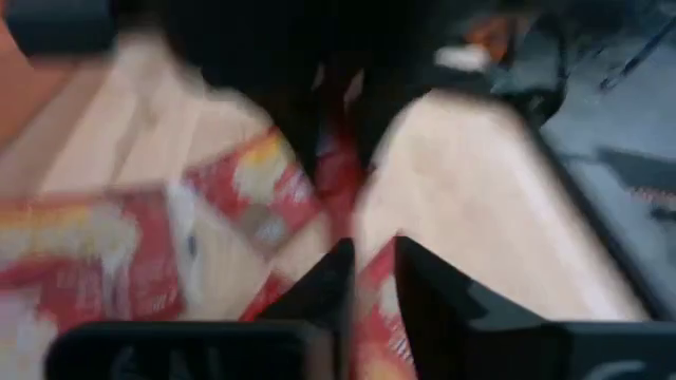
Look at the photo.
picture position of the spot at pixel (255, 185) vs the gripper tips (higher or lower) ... higher
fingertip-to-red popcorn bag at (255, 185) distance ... 19.7 cm
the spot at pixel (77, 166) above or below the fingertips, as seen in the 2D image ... above
